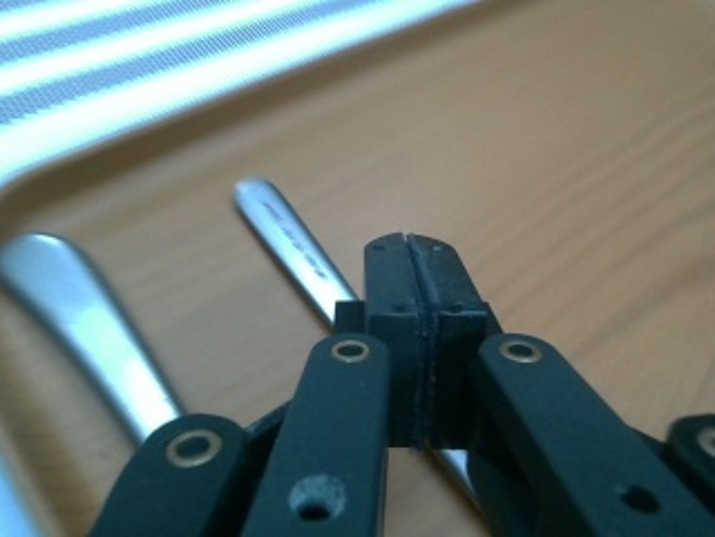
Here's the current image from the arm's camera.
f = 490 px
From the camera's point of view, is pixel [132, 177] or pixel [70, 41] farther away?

pixel [70, 41]

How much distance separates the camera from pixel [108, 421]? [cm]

10.4 centimeters

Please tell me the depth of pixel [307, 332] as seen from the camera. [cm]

12.6 centimeters

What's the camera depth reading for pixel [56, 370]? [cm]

10.7 centimeters

